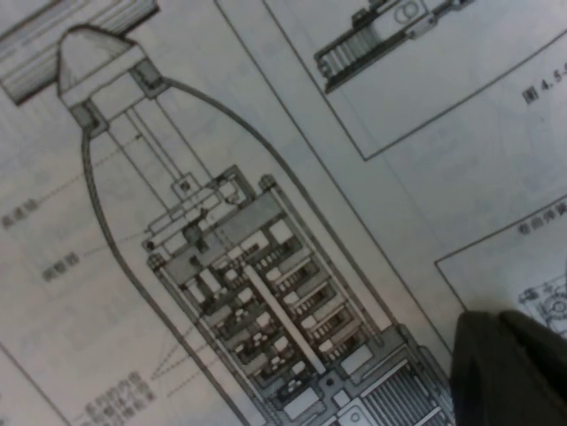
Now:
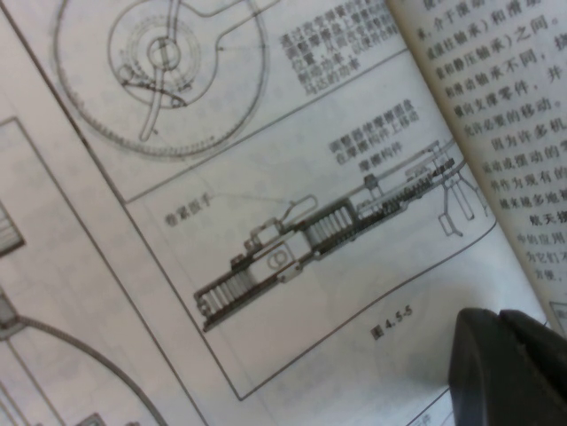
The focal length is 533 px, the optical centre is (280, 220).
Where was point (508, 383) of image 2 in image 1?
on the gripper
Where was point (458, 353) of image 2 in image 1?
on the gripper
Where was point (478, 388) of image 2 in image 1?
on the gripper
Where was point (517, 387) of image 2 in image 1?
on the gripper
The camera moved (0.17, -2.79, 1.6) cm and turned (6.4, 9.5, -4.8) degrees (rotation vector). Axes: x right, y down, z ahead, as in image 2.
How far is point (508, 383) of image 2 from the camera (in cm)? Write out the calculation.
In image 1: it moves with the camera, so can't triangulate
Estimated depth ~ 8.2 cm
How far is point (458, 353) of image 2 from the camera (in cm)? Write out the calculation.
In image 1: it moves with the camera, so can't triangulate
Estimated depth ~ 10.2 cm
